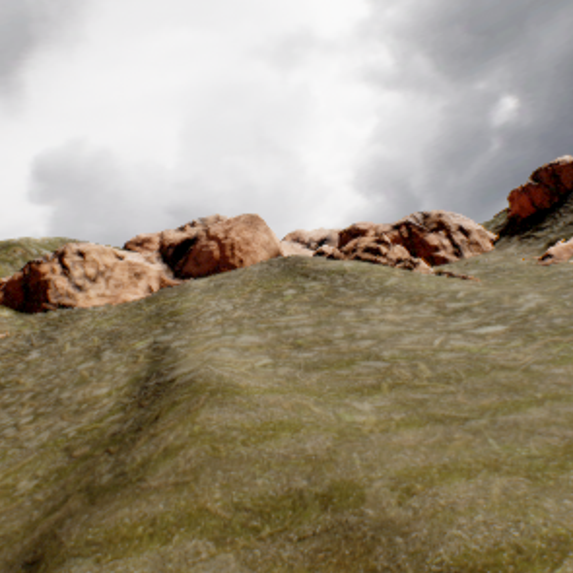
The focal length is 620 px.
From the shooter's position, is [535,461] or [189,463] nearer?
[535,461]

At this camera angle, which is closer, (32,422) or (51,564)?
(51,564)

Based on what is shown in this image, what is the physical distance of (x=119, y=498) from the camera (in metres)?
15.0

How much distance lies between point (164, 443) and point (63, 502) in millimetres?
2708

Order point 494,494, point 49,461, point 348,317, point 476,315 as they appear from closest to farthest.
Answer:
point 494,494
point 49,461
point 476,315
point 348,317

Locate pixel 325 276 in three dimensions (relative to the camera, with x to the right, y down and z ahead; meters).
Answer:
(2.33, -0.79, 38.34)

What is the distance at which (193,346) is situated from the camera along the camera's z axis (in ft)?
93.2

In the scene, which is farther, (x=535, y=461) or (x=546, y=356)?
(x=546, y=356)

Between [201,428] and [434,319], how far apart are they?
1475 centimetres

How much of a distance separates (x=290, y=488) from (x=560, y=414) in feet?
21.9

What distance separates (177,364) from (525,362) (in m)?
12.6

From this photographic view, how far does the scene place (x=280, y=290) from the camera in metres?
37.3

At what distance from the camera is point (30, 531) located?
15.8 meters

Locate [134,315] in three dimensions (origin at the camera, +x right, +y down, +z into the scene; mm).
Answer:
(-9705, 1633, 40332)

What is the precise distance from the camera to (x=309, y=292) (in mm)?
35527

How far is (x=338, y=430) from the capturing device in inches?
634

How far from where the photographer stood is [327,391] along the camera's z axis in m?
19.7

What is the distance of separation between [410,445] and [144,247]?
65761 mm

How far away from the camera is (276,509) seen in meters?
13.3

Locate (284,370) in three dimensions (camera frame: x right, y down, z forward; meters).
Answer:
(-0.09, 2.74, 22.28)

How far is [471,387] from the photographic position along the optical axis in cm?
1856

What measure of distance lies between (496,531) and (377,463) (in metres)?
3.55

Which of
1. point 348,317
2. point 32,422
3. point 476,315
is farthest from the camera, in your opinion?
point 348,317
